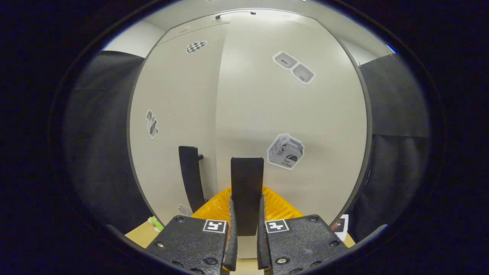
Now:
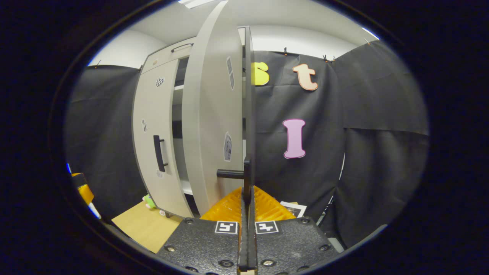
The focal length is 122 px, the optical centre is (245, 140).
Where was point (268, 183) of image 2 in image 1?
hidden
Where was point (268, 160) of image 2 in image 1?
hidden
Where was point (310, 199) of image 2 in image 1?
hidden
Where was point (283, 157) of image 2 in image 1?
hidden
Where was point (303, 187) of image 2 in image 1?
hidden
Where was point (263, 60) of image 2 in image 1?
hidden
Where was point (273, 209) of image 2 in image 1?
on the gripper
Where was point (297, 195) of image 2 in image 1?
hidden
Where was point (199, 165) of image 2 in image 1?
moved
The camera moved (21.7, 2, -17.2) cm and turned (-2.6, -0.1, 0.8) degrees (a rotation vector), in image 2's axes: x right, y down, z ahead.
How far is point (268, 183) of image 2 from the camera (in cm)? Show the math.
Match in image 1: hidden, so can't triangulate
Estimated depth ≈ 89.7 cm
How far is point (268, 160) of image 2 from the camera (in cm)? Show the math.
Match in image 1: hidden, so can't triangulate
Estimated depth ≈ 86.9 cm
